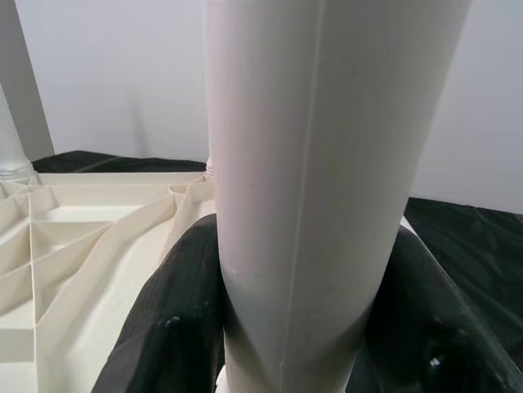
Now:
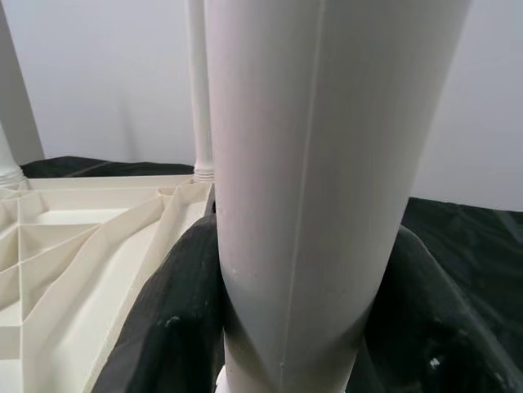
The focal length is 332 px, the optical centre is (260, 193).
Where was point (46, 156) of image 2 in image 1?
[56, 152]
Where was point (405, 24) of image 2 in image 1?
out of view
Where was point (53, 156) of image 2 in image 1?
[63, 151]
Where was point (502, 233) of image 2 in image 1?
out of view
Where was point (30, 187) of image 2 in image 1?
[41, 182]
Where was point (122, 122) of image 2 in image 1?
[134, 117]
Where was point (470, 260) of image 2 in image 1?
[492, 266]
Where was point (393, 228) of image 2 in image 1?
on the gripper
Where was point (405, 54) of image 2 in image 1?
out of view
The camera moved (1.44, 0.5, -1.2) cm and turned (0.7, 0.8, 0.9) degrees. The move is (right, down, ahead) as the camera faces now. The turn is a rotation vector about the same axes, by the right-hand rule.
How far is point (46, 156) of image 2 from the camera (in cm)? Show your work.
Same point in image 1: (56, 152)
Lens distortion: small
With the camera's turn undone = (56, 152) rotated by (-0.7, -0.8, -0.9) degrees = (49, 159)
Disparity in x = 49 − 46 = 3 px, too small to triangulate
Depth by eye ≈ 70.4 cm
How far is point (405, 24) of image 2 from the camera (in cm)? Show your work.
Same point in image 1: out of view, so can't triangulate
Depth by eye ≈ 4.8 cm
